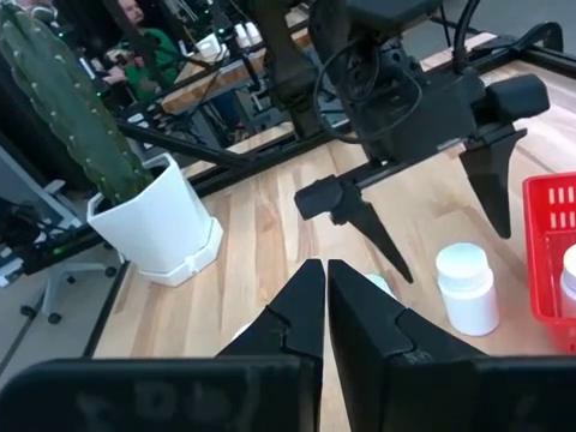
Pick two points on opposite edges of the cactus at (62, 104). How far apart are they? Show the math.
True size: about 6.6 cm
Opposite edges: (43, 118), (92, 84)
Size in pixels = sqrt((92 - 43)^2 + (118 - 84)^2) = 60 px
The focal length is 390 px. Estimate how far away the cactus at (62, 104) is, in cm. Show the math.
Distance = focal length * true size / size in pixels = 390 * 6.6 / 60 = 42.9 cm
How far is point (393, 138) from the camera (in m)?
0.266
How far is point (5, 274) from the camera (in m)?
2.172
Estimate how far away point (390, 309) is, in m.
0.075
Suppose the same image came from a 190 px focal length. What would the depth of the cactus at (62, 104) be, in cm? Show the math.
Distance = focal length * true size / size in pixels = 190 * 6.6 / 60 = 20.9 cm
